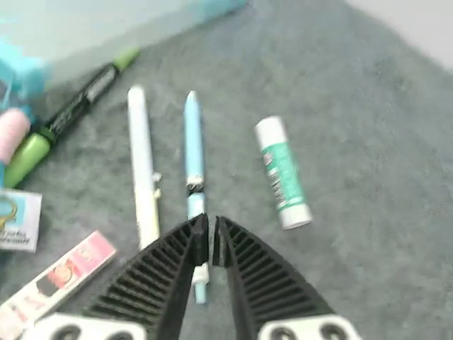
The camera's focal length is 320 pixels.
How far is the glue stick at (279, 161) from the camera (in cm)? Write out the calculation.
Actual span ≈ 8.5 cm
Opposite edges: (267, 117), (298, 226)
Span in the image = sqrt((298 - 267)^2 + (226 - 117)^2) = 113 px
Distance = focal length * actual span / span in the image = 320 * 8.5 / 113 = 24.1 cm
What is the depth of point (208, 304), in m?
0.19
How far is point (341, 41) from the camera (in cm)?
34.2
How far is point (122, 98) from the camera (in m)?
0.23
